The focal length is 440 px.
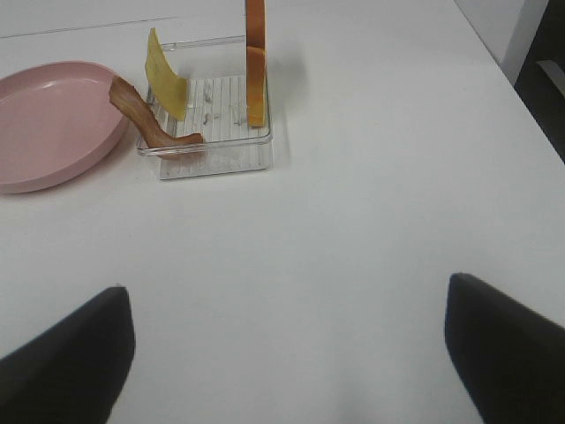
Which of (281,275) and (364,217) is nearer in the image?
(281,275)

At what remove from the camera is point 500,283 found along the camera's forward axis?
36.3 cm

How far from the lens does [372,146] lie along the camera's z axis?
473 millimetres

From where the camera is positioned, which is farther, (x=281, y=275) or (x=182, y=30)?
(x=182, y=30)

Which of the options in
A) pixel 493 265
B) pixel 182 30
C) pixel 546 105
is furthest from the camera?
pixel 546 105

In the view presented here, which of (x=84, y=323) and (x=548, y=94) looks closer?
(x=84, y=323)

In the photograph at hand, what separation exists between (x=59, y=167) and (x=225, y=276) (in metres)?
0.241

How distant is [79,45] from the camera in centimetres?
64.7

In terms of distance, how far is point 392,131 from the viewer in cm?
48.6

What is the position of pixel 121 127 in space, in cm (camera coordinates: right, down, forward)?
(-18.1, -7.6, 49.9)

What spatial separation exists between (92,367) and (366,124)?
0.437 metres

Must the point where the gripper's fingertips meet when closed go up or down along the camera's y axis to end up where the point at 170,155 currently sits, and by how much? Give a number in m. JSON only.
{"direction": "up", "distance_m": 0.072}

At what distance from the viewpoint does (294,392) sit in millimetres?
320

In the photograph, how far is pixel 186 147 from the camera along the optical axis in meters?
0.441

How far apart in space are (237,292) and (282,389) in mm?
87

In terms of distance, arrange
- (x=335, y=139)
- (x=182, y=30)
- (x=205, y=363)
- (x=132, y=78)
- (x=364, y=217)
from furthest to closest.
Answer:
(x=182, y=30)
(x=132, y=78)
(x=335, y=139)
(x=364, y=217)
(x=205, y=363)

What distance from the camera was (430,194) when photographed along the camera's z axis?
0.426 metres

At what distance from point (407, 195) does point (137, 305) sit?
26.5 centimetres

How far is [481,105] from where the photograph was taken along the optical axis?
1.643 ft

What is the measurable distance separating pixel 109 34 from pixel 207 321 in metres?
0.495

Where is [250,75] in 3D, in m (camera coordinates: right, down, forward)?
(-0.033, -0.122, 0.450)

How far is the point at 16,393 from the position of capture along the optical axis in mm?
71

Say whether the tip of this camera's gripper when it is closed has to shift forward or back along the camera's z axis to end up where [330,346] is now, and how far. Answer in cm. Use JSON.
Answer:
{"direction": "forward", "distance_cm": 21.9}

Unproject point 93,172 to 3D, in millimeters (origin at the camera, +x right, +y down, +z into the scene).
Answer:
(-205, -25, 480)

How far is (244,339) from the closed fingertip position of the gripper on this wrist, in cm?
24.4

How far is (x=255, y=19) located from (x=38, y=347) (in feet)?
1.270

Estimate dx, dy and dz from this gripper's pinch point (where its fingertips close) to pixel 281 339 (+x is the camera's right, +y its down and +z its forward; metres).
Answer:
(-0.001, 0.081, 0.225)
